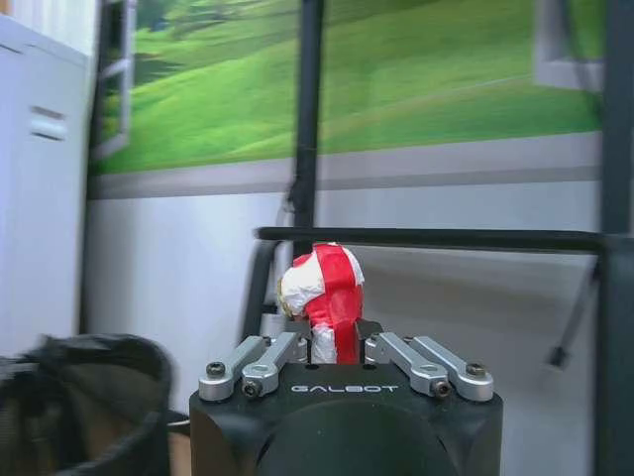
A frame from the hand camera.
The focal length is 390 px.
The distance between the lens and the bin seen at x=69, y=412 is five hundred forty-seven millimetres.
The distance between the lens and the spot at x=472, y=20 is seven hundred fifty-six millimetres.
The distance between the lens and the spot at x=189, y=104 is one thousand one hundred thirty-five millimetres.
